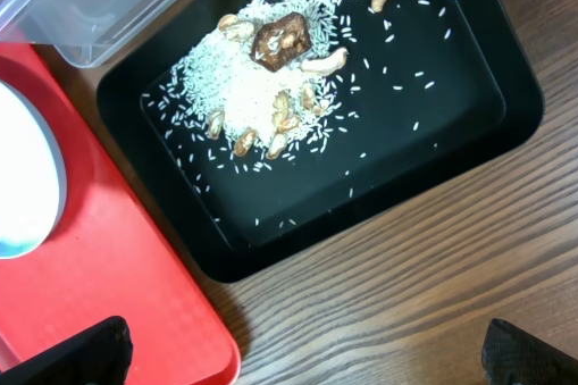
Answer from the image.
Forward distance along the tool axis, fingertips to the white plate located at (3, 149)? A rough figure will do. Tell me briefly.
Approximately 26 cm.

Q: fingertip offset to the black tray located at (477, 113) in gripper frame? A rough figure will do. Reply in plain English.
12 cm right, 2 cm up and 19 cm forward, relative to the hand.

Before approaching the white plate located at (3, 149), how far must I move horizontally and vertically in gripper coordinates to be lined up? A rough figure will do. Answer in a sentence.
To line the gripper up with the white plate located at (3, 149) in its own frame, it should move 29 cm left and 3 cm down.

